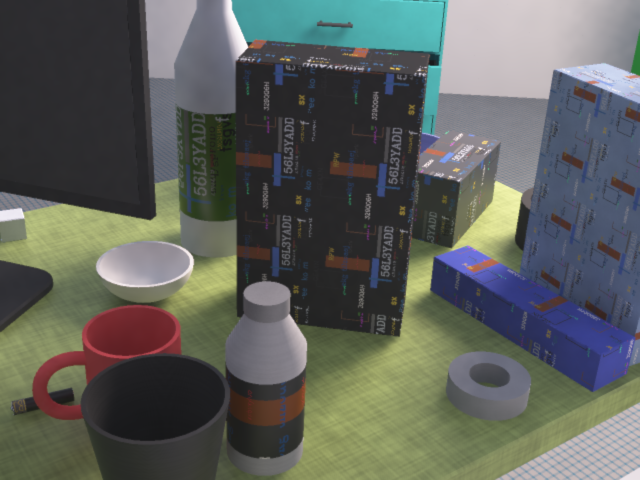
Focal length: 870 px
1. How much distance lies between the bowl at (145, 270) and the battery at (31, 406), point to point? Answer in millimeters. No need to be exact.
Roughly 213 mm in a straight line.
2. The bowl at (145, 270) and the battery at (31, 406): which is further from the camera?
The bowl is further.
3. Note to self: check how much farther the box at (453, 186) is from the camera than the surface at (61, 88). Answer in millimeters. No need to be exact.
Roughly 260 mm farther from the camera.
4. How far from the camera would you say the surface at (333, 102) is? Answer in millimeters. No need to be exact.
The surface at (333, 102) sits about 664 mm away.
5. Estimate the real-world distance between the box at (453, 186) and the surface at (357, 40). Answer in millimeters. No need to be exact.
It comes to 1692 mm.
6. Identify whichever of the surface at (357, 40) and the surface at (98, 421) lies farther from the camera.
I think the surface at (357, 40).
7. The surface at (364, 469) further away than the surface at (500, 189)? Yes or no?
No.
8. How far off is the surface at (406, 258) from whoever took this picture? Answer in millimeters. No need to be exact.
Approximately 714 mm.
